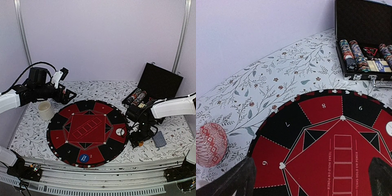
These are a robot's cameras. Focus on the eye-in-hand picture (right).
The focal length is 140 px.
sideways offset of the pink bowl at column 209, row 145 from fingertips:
11.1in left
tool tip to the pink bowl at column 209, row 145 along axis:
5.8in
